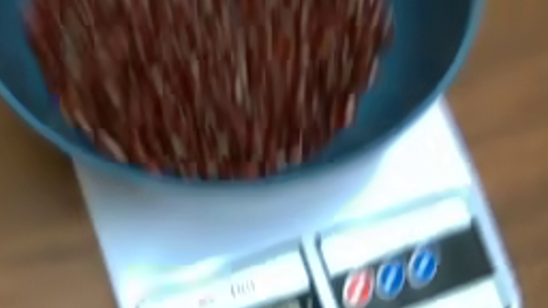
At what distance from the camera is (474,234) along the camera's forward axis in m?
0.28

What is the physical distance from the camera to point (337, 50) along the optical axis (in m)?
0.27

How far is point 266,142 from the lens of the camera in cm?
25.0

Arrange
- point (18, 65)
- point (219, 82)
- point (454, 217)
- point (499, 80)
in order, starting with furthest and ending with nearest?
point (499, 80) → point (454, 217) → point (219, 82) → point (18, 65)

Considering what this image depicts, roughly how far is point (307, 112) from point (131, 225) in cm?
8.0

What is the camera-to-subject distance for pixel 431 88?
21.5 centimetres

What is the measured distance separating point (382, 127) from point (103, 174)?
110 mm

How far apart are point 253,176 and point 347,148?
35 millimetres

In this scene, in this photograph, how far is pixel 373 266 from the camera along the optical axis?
0.28 m

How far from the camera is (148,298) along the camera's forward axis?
0.857 feet

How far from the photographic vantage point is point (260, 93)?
25.5 centimetres

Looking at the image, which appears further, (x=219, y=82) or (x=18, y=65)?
(x=219, y=82)

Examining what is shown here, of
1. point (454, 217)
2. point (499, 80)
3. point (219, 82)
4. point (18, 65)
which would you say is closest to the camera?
point (18, 65)

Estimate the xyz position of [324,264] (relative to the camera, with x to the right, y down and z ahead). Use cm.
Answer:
(2.0, 4.4, 27.4)

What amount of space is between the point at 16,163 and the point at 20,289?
53mm

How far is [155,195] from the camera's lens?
27.2 cm

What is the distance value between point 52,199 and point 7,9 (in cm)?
8.6

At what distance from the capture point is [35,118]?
193mm

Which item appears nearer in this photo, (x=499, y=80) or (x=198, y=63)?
(x=198, y=63)

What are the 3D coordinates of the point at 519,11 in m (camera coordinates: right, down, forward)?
(0.120, -0.070, 0.343)

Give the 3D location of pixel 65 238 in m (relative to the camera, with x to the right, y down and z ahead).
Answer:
(-0.086, 0.035, 0.286)

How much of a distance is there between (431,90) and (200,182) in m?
0.08

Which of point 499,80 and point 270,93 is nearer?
point 270,93
